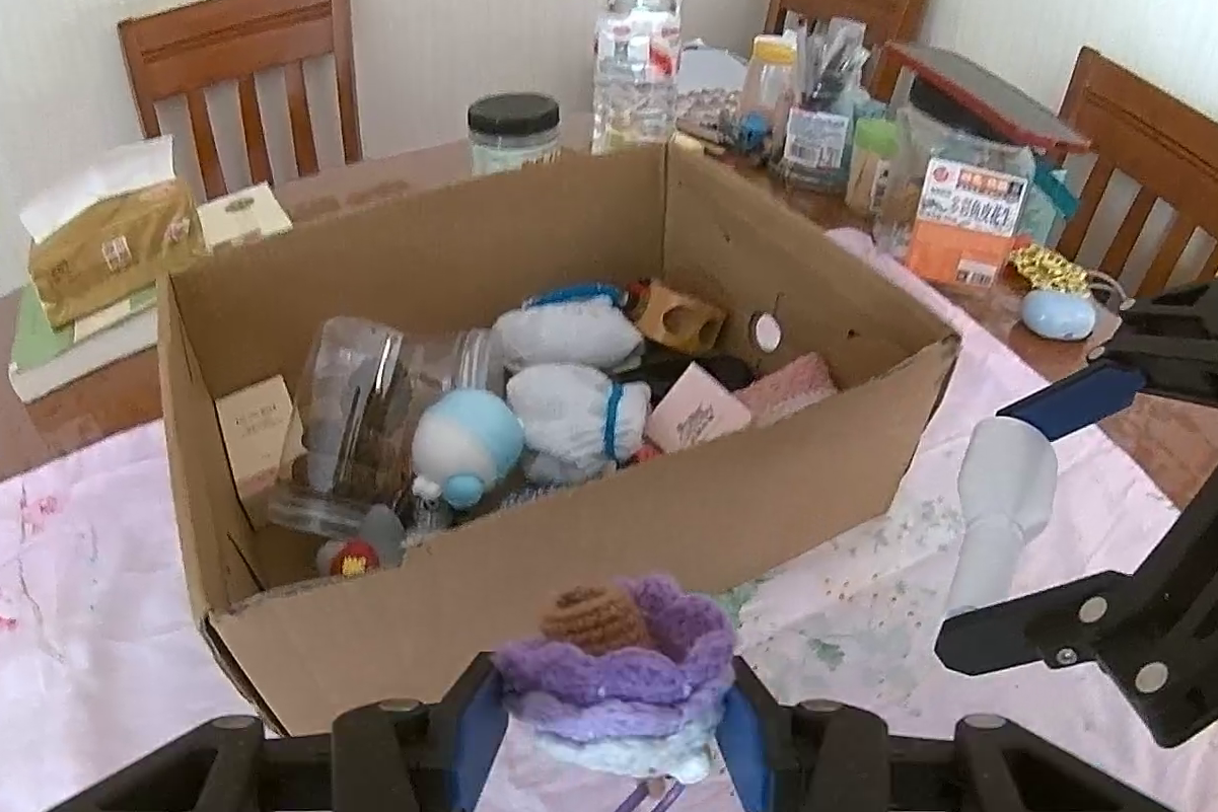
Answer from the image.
A straight line from the blue-and-white plush toy seen at x=466, y=439 to the white bottle seen at x=640, y=22 would be 365 mm long.
The estimated width of the blue-and-white plush toy is 54 mm.
The blue-and-white plush toy is at a depth of 306 mm.
